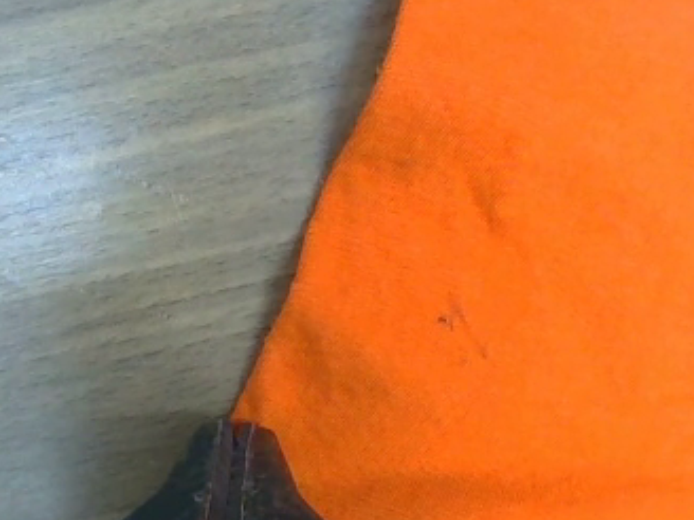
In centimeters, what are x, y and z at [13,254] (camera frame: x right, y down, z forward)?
(-5.6, -0.1, 13.5)

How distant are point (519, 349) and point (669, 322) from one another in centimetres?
2.9

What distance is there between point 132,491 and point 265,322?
0.04 meters

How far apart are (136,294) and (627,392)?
0.09m

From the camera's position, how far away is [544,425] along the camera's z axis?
6.20 inches

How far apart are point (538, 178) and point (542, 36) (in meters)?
0.02

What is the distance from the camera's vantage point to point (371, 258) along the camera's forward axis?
0.15 m

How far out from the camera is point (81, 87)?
0.13 m

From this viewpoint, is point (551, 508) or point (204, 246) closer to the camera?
point (204, 246)

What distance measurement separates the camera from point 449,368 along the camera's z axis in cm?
15.3

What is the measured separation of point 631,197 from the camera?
0.15 m

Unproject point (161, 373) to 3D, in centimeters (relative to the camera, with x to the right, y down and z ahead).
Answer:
(-3.3, 2.0, 14.3)

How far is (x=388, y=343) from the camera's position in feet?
0.49

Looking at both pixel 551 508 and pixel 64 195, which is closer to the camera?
pixel 64 195

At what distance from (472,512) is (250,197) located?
0.07 m

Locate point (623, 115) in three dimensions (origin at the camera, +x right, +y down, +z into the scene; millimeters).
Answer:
(48, -25, 152)

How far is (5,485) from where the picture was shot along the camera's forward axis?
141mm

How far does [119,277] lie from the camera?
0.457ft

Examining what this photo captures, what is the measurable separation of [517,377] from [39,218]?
0.295 feet

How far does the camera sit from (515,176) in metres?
0.15
